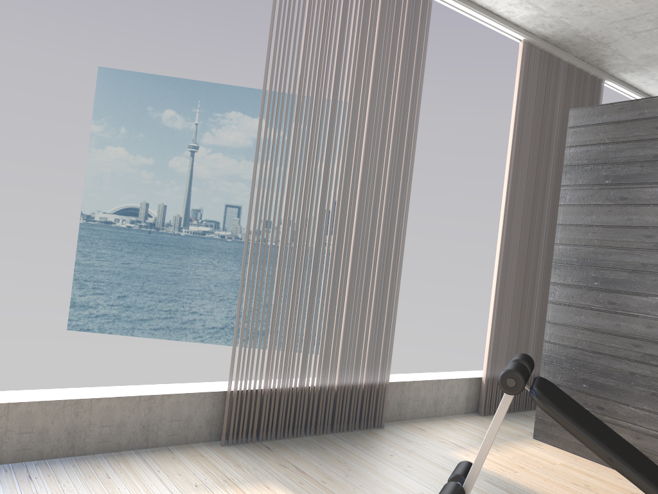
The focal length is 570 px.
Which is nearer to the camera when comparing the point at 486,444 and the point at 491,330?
the point at 486,444

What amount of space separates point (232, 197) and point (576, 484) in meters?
30.4

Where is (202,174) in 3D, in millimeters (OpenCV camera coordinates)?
(-7167, -4082, 32179)

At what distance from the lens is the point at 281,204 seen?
3.02m

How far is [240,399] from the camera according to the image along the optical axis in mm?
2942

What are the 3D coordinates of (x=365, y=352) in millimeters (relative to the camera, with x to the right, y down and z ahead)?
(218, 630, 3416)

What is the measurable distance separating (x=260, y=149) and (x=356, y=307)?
30005 mm

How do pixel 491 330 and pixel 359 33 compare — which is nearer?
pixel 359 33

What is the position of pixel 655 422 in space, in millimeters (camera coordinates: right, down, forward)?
(1773, 950, 3092)

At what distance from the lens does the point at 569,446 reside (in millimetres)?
3477

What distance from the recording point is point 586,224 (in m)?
3.52

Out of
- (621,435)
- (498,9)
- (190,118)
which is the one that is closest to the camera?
(621,435)

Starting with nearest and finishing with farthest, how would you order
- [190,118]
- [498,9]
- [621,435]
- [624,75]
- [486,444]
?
[486,444]
[621,435]
[498,9]
[624,75]
[190,118]

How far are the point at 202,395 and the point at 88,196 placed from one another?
103 feet

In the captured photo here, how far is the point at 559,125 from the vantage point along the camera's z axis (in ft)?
14.5

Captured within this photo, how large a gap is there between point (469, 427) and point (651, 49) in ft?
9.81

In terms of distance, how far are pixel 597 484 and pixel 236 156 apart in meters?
30.8

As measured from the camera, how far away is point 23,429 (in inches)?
95.9

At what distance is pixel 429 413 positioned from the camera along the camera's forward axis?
3.88 meters

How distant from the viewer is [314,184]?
123 inches

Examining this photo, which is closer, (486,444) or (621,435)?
(486,444)

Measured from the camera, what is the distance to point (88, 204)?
104 feet

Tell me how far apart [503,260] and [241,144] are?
1163 inches
